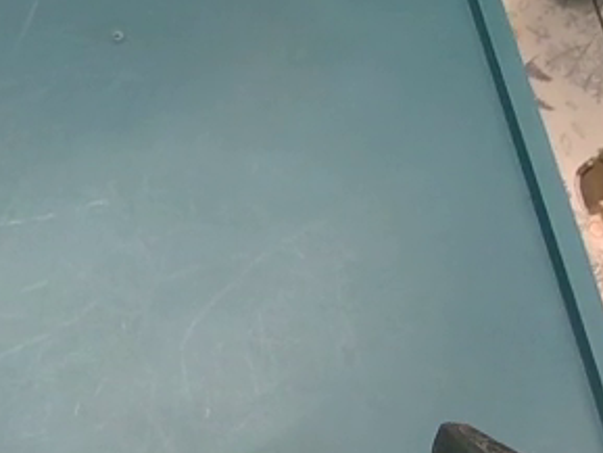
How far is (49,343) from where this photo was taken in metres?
0.179

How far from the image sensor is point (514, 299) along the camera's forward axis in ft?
0.707

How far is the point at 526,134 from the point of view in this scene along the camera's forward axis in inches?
9.28

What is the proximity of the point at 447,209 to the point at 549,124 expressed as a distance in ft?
0.853

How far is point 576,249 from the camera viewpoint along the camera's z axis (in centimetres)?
22.4

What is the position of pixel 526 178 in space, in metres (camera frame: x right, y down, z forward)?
(0.061, -0.012, 0.233)

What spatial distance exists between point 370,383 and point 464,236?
0.162ft

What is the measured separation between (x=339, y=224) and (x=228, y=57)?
54mm

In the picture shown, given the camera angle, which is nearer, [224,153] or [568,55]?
[224,153]

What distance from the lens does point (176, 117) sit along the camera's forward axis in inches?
8.36

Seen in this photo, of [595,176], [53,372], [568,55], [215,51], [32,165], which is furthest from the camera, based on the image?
[568,55]

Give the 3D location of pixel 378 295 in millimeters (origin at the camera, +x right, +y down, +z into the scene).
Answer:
(19, 17, 205)

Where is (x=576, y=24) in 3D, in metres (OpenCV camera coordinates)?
(0.154, -0.112, 0.498)

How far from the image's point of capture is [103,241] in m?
0.193

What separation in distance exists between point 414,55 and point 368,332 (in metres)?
0.085

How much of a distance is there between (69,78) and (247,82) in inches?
1.81

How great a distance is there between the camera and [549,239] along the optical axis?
0.224 metres

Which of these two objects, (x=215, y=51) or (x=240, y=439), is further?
(x=215, y=51)

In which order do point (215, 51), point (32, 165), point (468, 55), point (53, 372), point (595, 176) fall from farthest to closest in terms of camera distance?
1. point (595, 176)
2. point (468, 55)
3. point (215, 51)
4. point (32, 165)
5. point (53, 372)

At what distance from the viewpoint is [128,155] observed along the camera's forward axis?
0.204m

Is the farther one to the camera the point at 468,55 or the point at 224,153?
the point at 468,55

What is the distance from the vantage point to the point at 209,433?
0.588 feet

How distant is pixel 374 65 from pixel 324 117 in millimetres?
23
